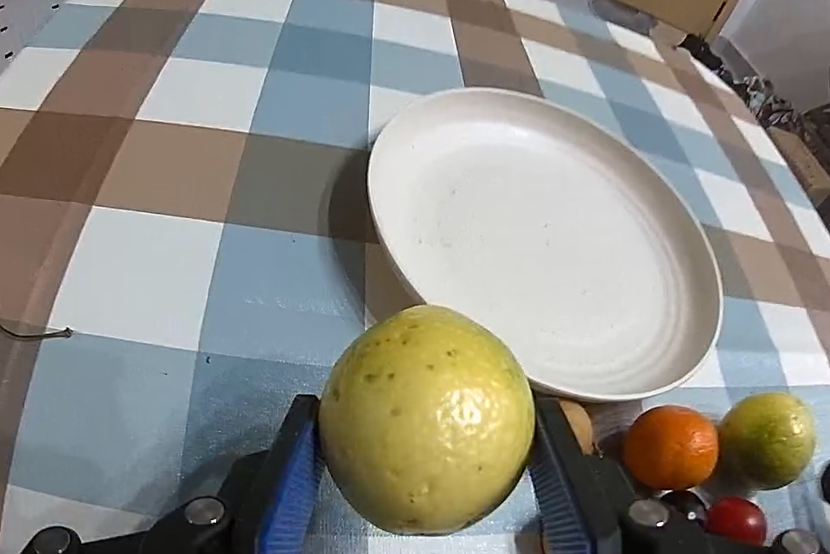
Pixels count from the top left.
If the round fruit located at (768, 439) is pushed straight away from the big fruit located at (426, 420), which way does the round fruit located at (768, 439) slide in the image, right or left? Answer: right
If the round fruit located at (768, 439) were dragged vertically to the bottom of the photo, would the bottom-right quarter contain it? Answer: yes
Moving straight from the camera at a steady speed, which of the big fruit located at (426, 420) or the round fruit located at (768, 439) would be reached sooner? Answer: the big fruit
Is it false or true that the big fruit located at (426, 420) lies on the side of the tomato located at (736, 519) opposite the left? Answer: false
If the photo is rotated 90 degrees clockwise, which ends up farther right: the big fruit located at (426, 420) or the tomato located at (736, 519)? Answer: the big fruit
